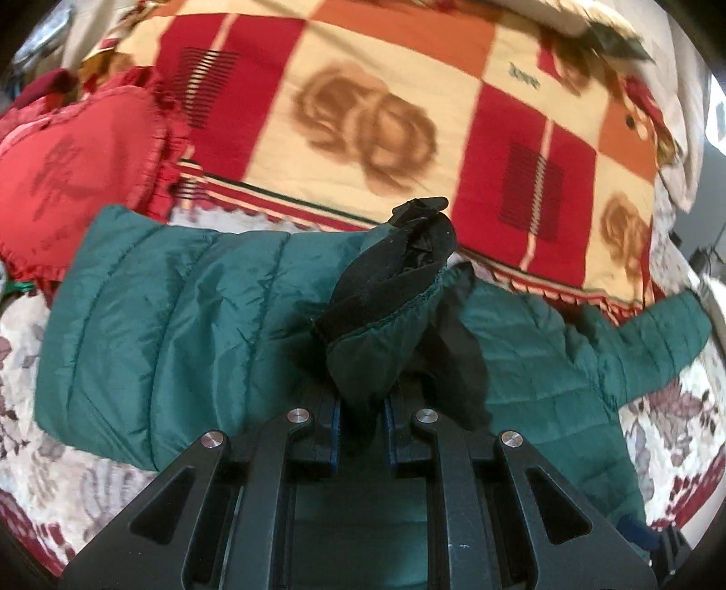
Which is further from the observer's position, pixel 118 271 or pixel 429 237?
pixel 118 271

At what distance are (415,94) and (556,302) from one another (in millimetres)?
377

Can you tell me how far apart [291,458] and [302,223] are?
1.007ft

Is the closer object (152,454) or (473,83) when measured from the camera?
(152,454)

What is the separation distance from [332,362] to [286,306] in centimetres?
6.1

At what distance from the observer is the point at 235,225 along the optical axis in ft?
1.10

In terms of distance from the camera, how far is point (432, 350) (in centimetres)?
24.0

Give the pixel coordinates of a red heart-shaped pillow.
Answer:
[68, 173]

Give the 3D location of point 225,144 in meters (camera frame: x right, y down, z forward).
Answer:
(-0.174, -0.199, 0.295)

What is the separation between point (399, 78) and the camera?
11.17 inches

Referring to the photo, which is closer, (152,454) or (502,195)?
(152,454)

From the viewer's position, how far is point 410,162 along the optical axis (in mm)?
323

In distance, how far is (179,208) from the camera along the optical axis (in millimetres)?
322

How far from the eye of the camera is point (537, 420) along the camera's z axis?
19.8 centimetres

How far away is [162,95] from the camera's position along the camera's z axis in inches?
10.42

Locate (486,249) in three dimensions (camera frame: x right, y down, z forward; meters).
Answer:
(0.169, -0.065, 0.345)

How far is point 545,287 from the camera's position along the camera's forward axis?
0.37 meters

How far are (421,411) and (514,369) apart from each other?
0.735 ft
